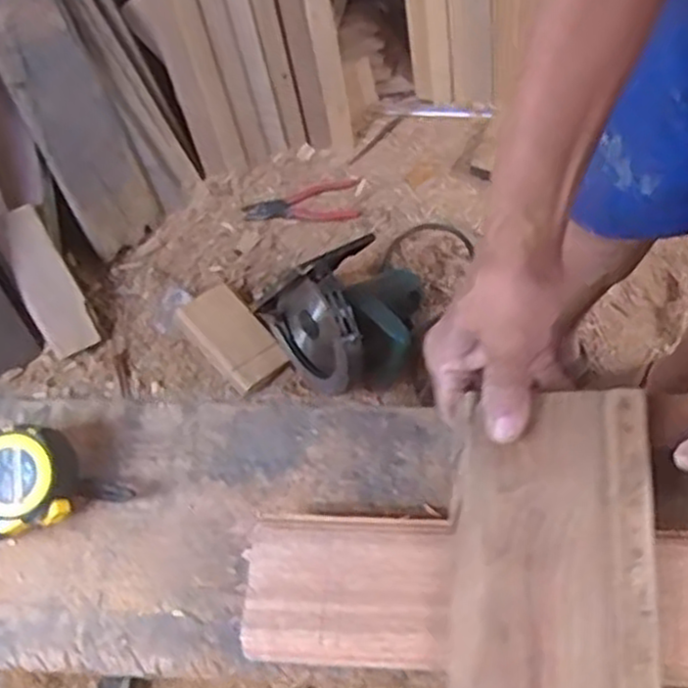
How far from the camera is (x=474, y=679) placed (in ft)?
1.392

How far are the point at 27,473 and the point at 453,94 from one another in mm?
1084

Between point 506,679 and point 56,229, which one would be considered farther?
point 56,229

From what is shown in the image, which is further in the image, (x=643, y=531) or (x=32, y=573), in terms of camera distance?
(x=32, y=573)

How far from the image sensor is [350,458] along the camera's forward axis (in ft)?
1.754

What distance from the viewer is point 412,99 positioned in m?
1.420

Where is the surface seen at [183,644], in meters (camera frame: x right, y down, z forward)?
(-0.101, 0.195, 0.511)

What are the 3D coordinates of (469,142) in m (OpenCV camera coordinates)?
(0.218, -0.342, 1.311)

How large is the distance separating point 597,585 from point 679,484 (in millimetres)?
102

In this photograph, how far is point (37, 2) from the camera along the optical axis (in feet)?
3.907

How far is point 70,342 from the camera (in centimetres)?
122.2

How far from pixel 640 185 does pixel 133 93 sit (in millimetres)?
874

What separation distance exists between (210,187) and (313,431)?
0.887 meters

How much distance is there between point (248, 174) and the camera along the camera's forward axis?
4.468ft

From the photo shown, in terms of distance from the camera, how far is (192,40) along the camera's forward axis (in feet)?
4.192

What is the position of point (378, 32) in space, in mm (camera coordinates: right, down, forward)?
(68, -549, 1393)

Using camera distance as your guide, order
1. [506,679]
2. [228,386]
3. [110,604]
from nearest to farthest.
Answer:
[506,679] → [110,604] → [228,386]

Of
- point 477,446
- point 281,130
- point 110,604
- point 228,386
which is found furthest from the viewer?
point 281,130

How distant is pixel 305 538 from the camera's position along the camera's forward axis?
483mm

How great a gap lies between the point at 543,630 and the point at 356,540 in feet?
0.411

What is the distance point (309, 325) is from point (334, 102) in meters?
0.445

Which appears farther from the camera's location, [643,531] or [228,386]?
[228,386]

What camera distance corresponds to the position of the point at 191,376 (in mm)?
1224
